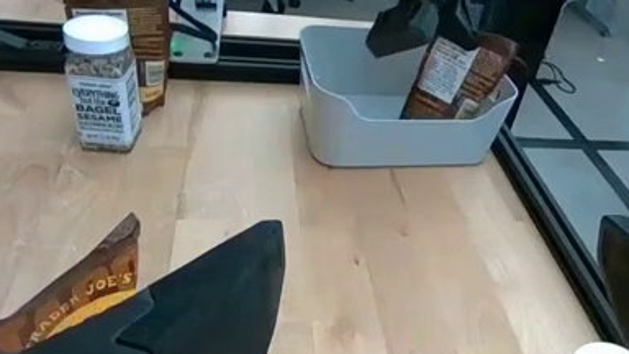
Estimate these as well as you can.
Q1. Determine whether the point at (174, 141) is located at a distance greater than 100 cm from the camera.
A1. no

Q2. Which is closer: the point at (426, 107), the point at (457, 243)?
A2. the point at (457, 243)

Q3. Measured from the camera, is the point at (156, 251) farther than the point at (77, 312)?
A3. yes

